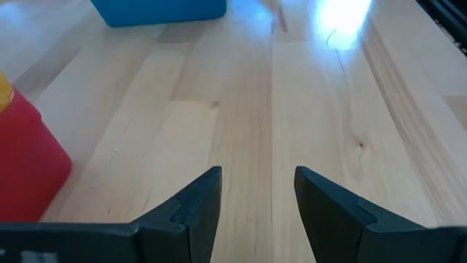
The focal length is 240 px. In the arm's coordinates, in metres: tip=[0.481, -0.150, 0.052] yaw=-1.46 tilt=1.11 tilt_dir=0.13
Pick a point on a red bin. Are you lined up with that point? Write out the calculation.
Red bin: pixel (34, 159)
Where the gripper would land if it went straight down: (255, 220)
Offset right in the image ≈ -0.138 m
Offset up in the image ≈ 0.027 m
Image right, in the arm's axes = (cos(yaw), sin(yaw)) = (cos(-1.46), sin(-1.46)) = (0.111, -0.994)
Image up, in the arm's axes = (-sin(yaw), cos(yaw)) = (0.994, 0.111)
Move = offset right × image right + offset up × image up = -0.138 × (0.111, -0.994) + 0.027 × (0.994, 0.111) = (0.012, 0.140) m
Goal = tip + move = (0.481, -0.150) + (0.012, 0.140) = (0.493, -0.010) m
Length of the move = √(0.012² + 0.140²) = 0.141 m
Lined up (within 0.02 m)? 0.141 ≥ 0.02, so no
